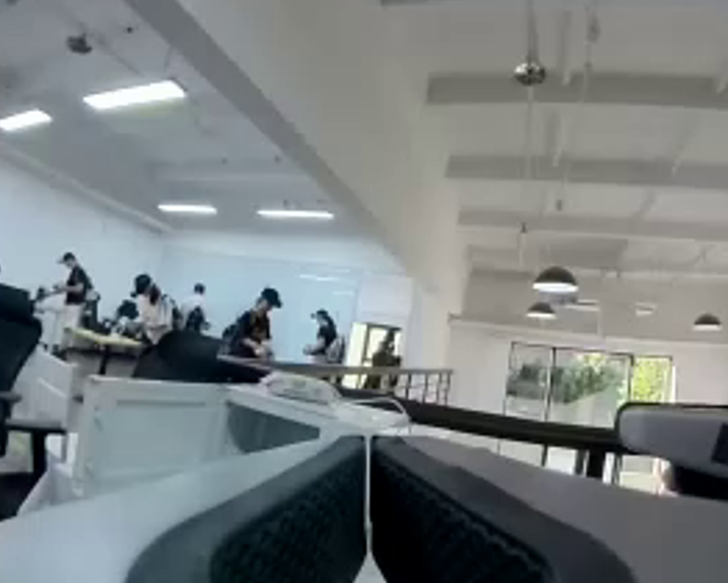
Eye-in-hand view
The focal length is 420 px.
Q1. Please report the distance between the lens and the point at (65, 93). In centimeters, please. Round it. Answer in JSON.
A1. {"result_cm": 452}

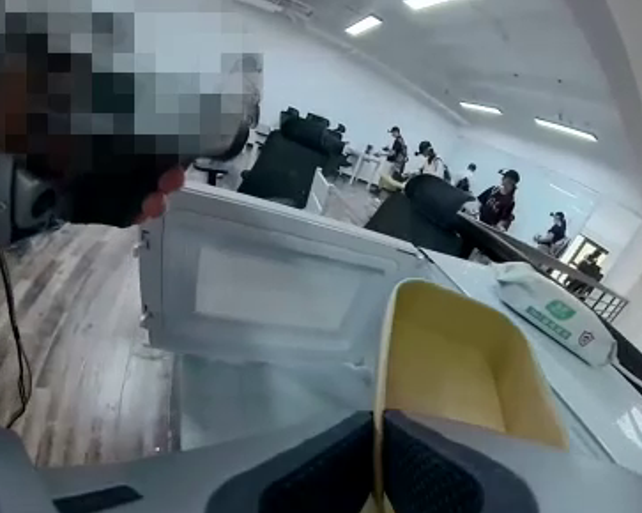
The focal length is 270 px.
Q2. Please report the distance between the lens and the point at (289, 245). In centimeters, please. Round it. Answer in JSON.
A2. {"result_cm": 33}

